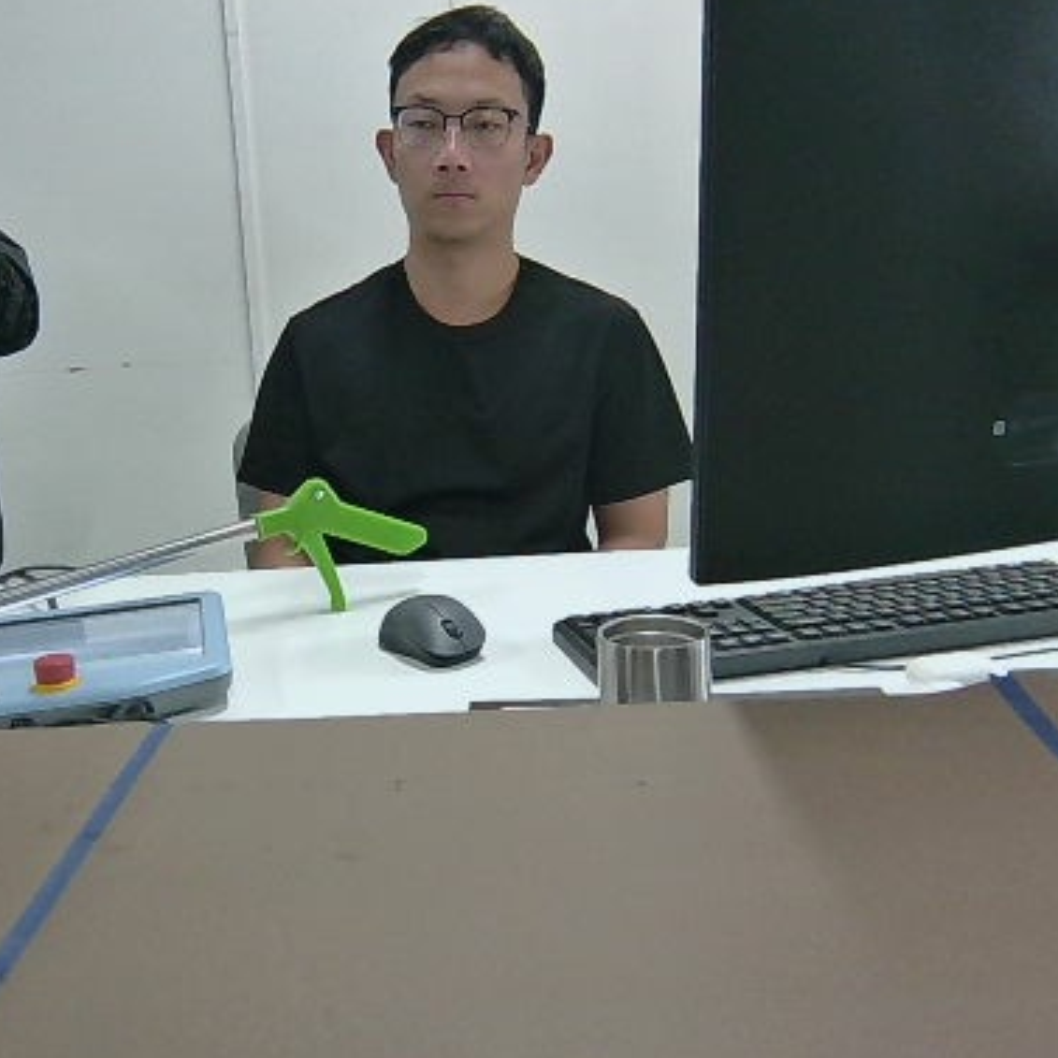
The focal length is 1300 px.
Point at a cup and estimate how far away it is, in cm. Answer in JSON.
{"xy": [649, 652], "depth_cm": 65.0}
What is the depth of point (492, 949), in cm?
42.0
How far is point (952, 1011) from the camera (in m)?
0.372
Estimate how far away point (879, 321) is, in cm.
67.0
